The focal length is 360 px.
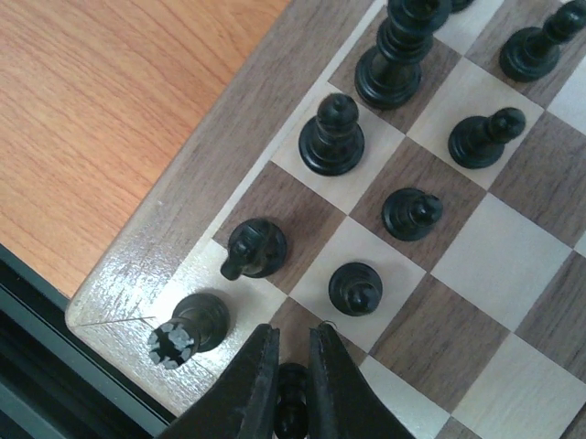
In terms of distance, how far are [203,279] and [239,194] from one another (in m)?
0.03

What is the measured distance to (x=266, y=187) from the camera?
0.11 meters

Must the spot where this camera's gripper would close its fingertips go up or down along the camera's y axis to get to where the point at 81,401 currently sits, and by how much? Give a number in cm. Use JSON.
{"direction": "down", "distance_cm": 4.6}

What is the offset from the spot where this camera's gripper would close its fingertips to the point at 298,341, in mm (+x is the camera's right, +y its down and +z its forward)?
(1, 4, 14)

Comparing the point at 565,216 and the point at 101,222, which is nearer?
the point at 565,216

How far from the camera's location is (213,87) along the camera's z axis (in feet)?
0.46

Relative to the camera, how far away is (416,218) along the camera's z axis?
9.0cm

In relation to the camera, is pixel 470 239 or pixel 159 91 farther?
pixel 159 91

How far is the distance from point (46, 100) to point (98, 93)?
22 millimetres

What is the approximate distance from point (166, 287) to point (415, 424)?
0.283 ft

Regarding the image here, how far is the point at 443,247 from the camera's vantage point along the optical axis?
108 mm

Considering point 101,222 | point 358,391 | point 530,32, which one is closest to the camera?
point 358,391

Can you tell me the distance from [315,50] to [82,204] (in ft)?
0.34

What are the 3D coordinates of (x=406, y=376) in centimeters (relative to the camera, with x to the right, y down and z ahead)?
(3.4, 4.7, 10.7)

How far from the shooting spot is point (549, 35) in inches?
3.65

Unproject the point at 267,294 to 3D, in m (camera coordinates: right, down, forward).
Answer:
(-0.008, 0.023, 0.110)

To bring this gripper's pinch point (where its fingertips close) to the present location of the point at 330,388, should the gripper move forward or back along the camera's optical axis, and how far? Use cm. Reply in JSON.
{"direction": "back", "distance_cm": 3.4}

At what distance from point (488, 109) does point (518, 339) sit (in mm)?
70

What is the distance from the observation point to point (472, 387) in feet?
0.35

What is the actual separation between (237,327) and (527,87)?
11.6cm

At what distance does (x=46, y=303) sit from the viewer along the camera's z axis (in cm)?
16.3

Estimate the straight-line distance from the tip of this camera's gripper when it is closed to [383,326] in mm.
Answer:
29

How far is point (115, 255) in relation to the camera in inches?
4.47

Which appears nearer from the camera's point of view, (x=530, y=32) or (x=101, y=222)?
(x=530, y=32)

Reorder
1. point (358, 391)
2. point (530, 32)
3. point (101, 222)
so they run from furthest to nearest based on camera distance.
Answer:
point (101, 222) > point (530, 32) > point (358, 391)

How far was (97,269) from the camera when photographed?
11.4cm

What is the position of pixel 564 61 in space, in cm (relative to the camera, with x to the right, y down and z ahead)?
(8.3, -4.8, 10.8)
